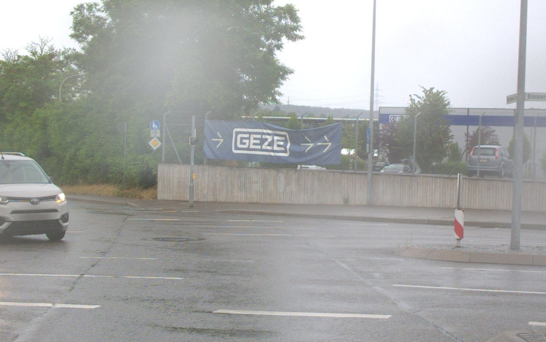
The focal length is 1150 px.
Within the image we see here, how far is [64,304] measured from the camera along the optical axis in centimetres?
1273

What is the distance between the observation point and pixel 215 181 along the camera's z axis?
148ft

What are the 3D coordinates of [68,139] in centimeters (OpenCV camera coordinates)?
(-1330, -202, 7478)

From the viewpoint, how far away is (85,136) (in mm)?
70551

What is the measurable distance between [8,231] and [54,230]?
960 millimetres

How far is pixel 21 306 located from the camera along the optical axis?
482 inches

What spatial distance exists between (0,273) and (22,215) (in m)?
6.33

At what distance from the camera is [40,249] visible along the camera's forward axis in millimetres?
20713

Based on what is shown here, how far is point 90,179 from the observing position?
228 ft

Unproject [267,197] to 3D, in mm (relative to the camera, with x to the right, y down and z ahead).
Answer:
(-214, 996, 43310)

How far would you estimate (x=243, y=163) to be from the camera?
4939cm

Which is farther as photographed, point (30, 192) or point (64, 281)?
point (30, 192)

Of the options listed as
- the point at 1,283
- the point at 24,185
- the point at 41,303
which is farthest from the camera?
the point at 24,185

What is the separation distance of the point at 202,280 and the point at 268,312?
3351 millimetres

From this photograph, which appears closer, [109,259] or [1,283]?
[1,283]

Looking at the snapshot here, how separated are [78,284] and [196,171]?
3141cm

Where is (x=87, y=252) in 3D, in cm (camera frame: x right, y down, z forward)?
(-325, 142, 2008)

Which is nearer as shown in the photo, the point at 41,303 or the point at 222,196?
the point at 41,303

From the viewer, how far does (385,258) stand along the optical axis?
19078 millimetres

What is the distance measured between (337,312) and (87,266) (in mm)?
6274

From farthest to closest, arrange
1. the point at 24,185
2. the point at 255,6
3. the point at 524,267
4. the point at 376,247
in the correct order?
the point at 255,6, the point at 24,185, the point at 376,247, the point at 524,267

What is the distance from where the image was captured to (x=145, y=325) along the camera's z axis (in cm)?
1094

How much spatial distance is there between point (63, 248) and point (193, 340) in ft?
37.0
